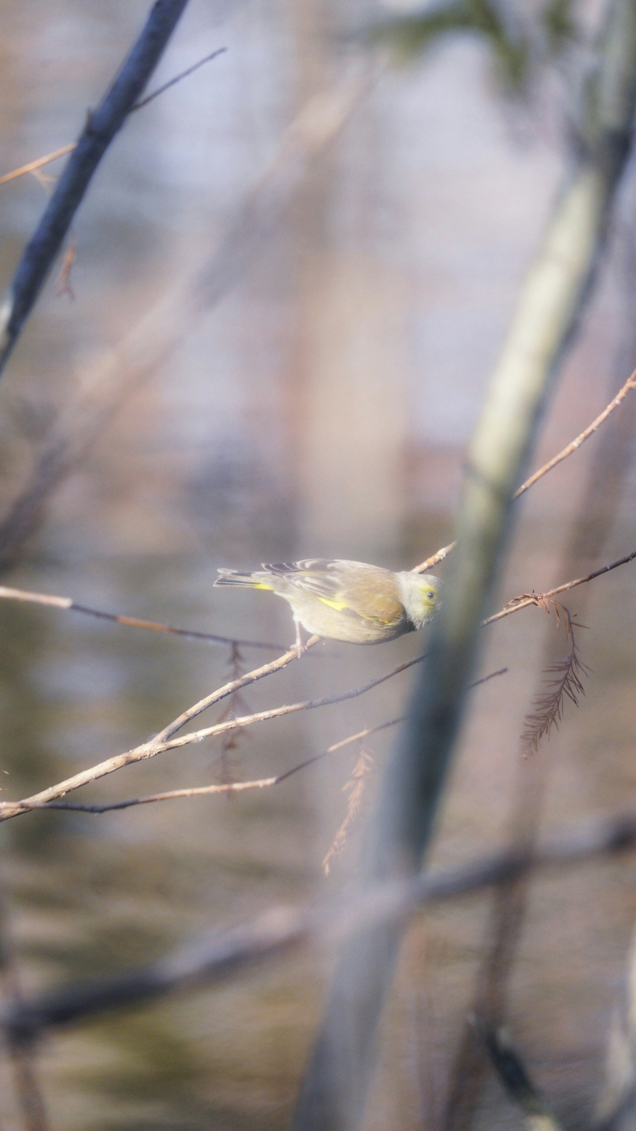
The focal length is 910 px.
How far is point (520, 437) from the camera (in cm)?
43.7
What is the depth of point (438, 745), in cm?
42.1
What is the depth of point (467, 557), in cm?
43.1
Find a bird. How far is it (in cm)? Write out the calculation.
Pixel: (345, 598)
Endpoints: (216, 580), (438, 607)
Span in the image = √((438 - 216)² + (607 - 580)²) = 224 px
True span ≈ 13.0 cm
Depth = focal length × true span / span in the image = 910 × 13.0 / 224 = 52.8 cm
